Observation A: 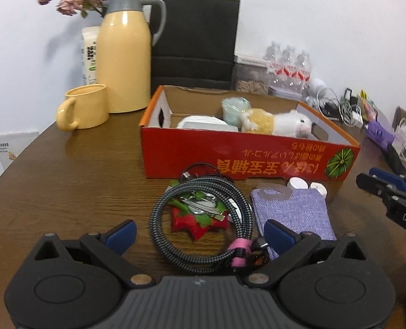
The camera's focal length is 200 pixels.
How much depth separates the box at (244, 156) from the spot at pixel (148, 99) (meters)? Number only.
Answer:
0.237
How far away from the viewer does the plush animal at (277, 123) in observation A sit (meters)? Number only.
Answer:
0.304
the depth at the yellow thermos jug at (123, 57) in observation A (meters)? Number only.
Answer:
0.372
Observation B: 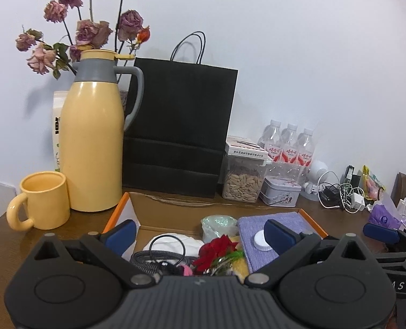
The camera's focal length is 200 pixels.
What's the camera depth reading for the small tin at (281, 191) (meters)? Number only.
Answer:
0.516
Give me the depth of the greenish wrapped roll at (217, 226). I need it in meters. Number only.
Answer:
0.302
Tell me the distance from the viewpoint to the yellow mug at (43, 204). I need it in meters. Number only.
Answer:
0.247
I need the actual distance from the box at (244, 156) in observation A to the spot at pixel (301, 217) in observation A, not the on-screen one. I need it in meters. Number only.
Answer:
0.099
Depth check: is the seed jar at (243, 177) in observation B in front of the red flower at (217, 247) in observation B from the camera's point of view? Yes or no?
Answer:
No.
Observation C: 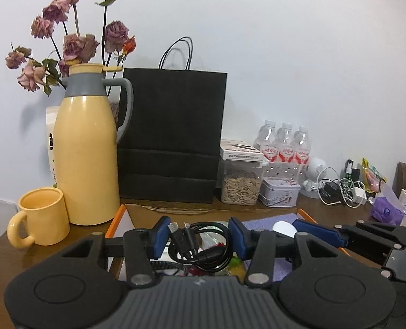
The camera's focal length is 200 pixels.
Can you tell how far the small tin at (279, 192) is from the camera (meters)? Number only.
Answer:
0.511
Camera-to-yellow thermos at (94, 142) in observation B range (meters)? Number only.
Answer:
0.318
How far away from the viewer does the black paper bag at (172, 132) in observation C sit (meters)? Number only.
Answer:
0.469
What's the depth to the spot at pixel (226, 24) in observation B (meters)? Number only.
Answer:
0.494
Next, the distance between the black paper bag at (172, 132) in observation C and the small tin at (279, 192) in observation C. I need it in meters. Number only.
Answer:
0.322
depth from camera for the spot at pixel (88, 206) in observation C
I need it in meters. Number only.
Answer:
0.332
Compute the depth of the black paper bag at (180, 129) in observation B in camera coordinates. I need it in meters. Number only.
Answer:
0.472
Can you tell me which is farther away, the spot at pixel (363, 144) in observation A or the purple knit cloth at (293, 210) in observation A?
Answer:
spot at pixel (363, 144) in observation A
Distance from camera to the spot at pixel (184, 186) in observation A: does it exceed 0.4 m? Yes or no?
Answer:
No.
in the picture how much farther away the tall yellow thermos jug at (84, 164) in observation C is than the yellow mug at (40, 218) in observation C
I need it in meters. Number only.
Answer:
0.074
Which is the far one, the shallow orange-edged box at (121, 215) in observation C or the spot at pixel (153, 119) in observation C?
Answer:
spot at pixel (153, 119) in observation C
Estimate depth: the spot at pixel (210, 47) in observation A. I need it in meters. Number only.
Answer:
0.504
